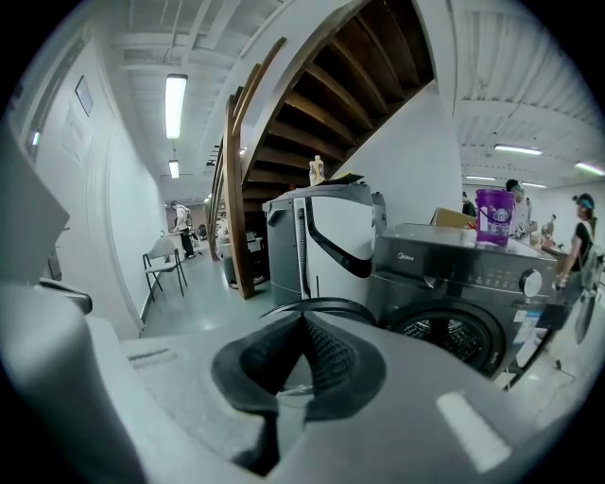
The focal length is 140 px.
Question: With the white-and-grey cabinet at (326, 242) as zero, what's the depth of pixel (179, 231)?
(a) 375.9 cm
(b) 141.3 cm
(c) 230.4 cm
(d) 613.3 cm
Answer: (c) 230.4 cm

Question: So how far away from us is pixel (335, 155) in this picture?
(a) 227.4 cm
(b) 159.4 cm
Answer: (b) 159.4 cm

Question: Which sits further from the lens, pixel (396, 289) or pixel (303, 196)?
(a) pixel (396, 289)
(b) pixel (303, 196)
Answer: (b) pixel (303, 196)

